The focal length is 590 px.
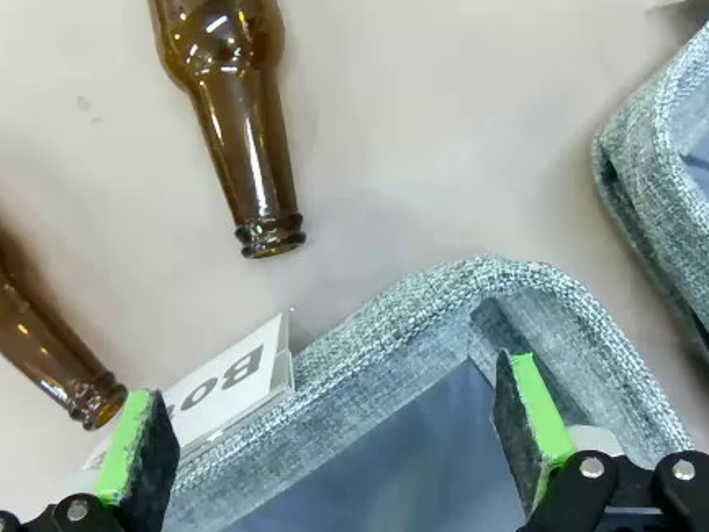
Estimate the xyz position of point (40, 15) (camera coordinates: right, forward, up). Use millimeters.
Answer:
(-168, 268, 134)

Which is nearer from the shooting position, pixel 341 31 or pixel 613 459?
pixel 613 459

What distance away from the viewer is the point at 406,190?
252 mm

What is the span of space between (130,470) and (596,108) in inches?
9.30

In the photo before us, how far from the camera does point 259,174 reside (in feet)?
0.722

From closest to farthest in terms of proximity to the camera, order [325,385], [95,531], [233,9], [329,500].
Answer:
[95,531] < [325,385] < [233,9] < [329,500]

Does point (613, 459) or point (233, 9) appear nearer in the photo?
point (613, 459)

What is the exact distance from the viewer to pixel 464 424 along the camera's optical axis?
9.41 inches

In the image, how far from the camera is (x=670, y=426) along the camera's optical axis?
16.5cm

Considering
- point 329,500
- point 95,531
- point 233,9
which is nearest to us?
point 95,531

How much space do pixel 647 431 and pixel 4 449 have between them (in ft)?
0.956

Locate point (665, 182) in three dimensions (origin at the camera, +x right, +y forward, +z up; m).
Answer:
(0.095, 0.162, 0.024)

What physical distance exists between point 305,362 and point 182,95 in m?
0.142

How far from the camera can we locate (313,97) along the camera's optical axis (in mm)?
256

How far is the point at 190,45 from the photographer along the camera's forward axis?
8.44 inches

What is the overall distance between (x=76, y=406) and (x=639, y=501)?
0.211 metres

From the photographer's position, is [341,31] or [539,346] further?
[341,31]

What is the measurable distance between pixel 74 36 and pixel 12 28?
0.045 meters

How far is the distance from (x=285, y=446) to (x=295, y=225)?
94 mm

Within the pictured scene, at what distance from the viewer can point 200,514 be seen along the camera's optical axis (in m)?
0.244

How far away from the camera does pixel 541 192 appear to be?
248 mm

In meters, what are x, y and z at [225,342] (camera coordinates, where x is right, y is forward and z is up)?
(-0.056, 0.254, -0.034)

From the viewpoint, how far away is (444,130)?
9.91 inches
